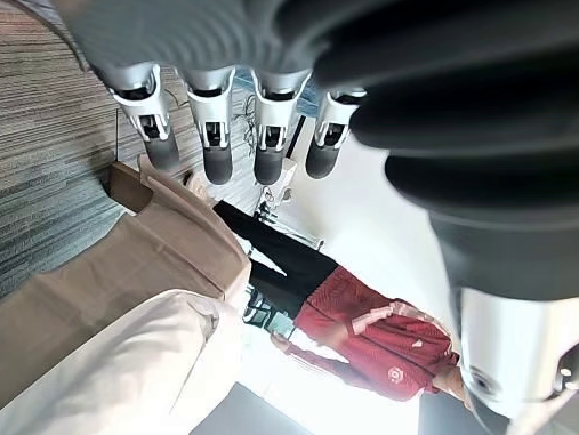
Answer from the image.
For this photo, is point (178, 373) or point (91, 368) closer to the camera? point (91, 368)
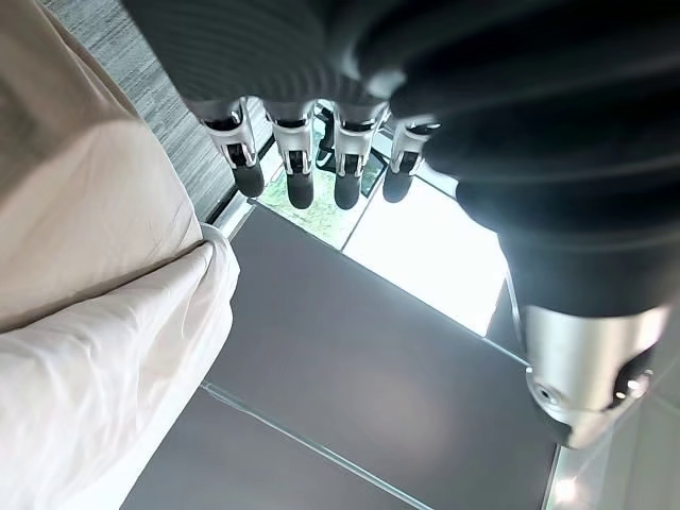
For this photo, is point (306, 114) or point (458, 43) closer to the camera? point (458, 43)
